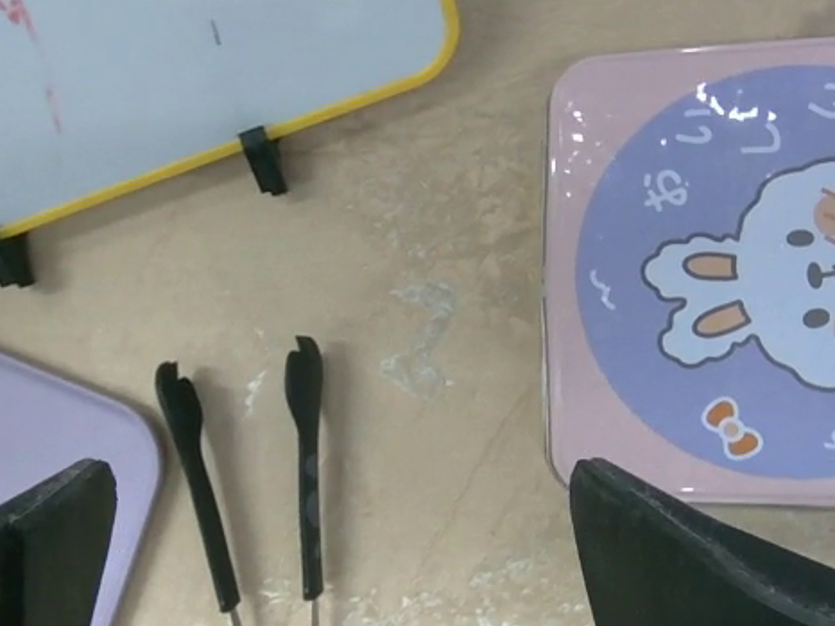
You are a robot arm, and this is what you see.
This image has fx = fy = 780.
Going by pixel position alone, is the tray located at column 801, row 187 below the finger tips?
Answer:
no
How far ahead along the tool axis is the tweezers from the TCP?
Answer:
159mm
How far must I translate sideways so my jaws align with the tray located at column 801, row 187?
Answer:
177mm right
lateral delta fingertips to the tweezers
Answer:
19mm left
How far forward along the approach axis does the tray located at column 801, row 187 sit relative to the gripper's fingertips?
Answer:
168mm
